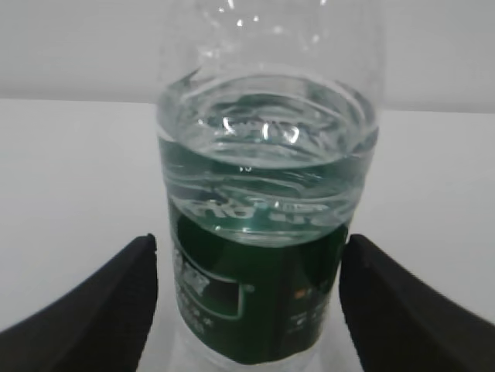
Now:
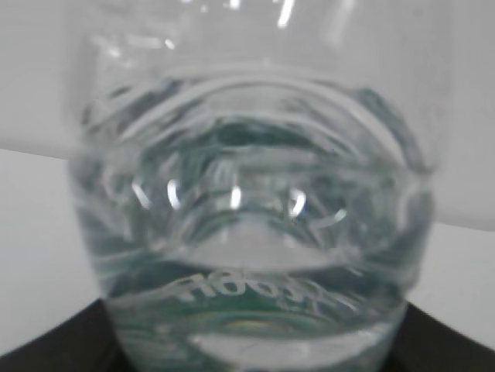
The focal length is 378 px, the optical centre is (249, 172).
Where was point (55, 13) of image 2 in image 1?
out of view
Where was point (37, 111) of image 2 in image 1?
out of view
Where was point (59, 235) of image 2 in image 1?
out of view
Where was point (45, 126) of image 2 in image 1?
out of view
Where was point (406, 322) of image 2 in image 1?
on the gripper
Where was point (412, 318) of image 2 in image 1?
on the gripper
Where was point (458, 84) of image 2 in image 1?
out of view
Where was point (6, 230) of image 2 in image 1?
out of view
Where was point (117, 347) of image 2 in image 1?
on the gripper
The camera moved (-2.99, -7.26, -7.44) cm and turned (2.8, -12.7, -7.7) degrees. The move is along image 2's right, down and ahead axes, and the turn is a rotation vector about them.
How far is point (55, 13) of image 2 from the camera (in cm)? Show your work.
Match in image 1: out of view, so can't triangulate
Depth ≈ 36.0 cm
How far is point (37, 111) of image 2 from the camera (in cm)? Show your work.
Match in image 1: out of view, so can't triangulate
Depth ≈ 43.6 cm
